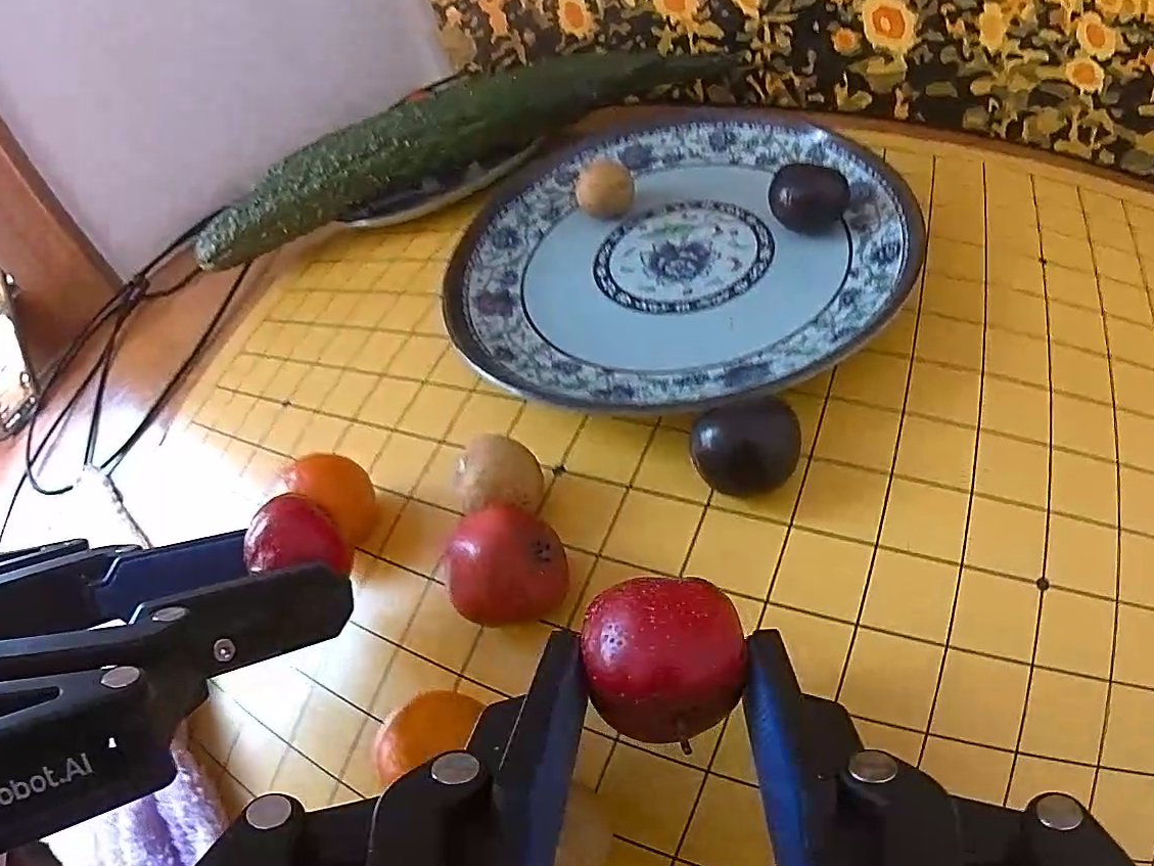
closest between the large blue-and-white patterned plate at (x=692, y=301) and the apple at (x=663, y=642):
The apple.
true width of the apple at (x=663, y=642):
1.1 inches.
